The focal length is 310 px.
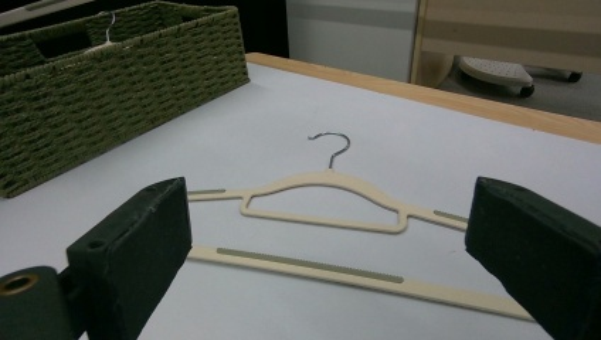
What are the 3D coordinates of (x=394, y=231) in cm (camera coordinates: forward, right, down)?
(25.7, 7.9, 5.2)

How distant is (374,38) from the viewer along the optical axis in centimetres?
149.1

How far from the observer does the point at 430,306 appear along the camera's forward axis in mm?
206

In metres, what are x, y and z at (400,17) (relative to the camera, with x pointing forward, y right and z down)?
(1.377, 0.451, -0.683)

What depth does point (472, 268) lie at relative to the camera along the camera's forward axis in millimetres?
225

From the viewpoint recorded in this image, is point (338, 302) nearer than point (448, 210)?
Yes

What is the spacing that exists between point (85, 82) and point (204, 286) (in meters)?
0.293

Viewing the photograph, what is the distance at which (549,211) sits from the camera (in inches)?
2.80

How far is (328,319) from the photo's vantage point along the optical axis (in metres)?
0.206

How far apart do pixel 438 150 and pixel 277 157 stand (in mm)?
181

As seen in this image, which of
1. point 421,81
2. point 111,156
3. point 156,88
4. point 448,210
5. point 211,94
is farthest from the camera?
point 421,81

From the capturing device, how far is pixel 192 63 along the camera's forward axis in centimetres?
45.3

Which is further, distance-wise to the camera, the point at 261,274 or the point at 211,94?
the point at 211,94

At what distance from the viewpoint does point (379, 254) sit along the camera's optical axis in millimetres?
243

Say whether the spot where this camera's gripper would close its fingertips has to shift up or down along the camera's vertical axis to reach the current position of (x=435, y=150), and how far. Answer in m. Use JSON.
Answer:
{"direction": "up", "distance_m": 0.027}

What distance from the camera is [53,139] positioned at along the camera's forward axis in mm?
356

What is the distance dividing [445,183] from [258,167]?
19.5 centimetres

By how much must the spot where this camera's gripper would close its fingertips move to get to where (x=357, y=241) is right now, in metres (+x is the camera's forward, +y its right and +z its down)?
(0.143, 0.039, 0.053)

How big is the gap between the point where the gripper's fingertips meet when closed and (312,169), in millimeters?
225

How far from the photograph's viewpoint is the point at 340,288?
0.223 meters

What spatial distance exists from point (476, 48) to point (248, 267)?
4.711ft

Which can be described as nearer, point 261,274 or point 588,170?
point 261,274

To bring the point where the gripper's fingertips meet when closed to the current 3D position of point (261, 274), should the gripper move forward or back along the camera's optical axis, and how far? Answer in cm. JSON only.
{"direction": "forward", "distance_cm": 12.6}

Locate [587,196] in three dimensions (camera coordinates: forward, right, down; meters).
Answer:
(0.269, 0.253, 0.023)

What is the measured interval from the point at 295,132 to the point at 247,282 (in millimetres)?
217

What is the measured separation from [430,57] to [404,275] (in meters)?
1.596

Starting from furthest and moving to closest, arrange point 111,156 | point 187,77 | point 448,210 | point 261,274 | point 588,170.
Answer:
point 187,77
point 111,156
point 588,170
point 448,210
point 261,274
